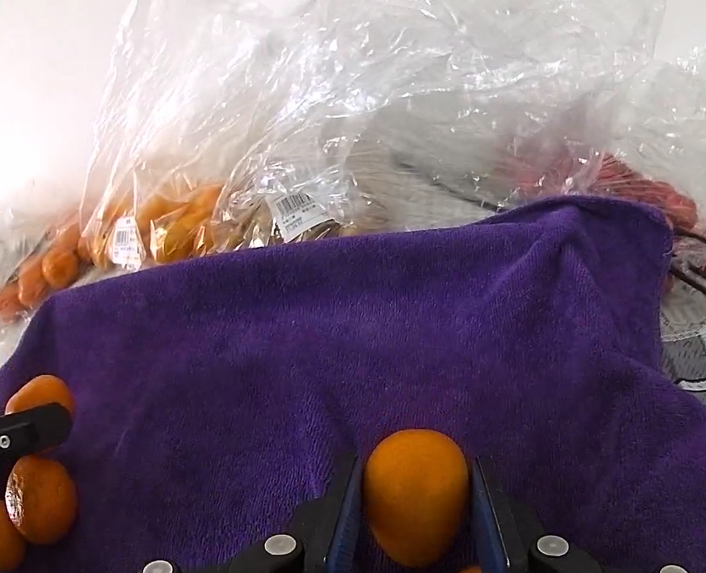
the surface at (116, 159) vs the surface at (575, 76) farther: surface at (116, 159)
farther one between the surface at (617, 170) and the surface at (200, 492): surface at (617, 170)
the surface at (206, 257) depth (from camera) (centimetres): 21.3
3D dist the surface at (116, 159) to the surface at (206, 257) (centimetres): 16.6
